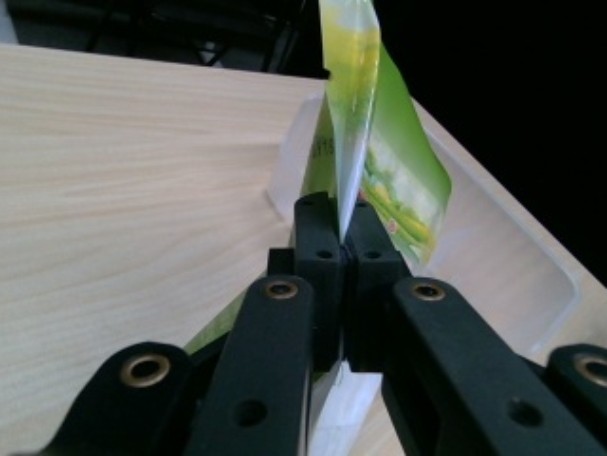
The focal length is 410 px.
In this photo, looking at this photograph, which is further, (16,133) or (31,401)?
(16,133)

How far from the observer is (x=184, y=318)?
0.828 ft

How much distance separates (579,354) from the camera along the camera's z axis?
0.204 feet

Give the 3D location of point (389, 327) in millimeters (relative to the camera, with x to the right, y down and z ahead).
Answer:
(17, 19, 80)

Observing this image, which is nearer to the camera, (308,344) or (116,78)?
(308,344)

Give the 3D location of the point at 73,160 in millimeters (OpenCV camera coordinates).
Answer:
(-166, -49, 295)

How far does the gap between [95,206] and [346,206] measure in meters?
0.23

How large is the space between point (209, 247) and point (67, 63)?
223mm

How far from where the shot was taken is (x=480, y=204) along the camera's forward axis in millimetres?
361

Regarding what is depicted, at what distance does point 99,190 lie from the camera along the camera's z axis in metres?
0.29

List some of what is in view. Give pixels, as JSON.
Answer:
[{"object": "clear box", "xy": [509, 257]}, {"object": "bag", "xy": [376, 151]}]

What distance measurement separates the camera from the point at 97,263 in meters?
0.25

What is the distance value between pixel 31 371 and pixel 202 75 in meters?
0.35

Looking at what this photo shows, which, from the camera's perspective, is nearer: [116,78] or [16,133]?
[16,133]

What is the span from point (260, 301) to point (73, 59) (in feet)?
1.29

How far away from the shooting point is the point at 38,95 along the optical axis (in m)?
0.32

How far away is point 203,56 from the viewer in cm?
167.6

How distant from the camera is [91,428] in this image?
0.05 m
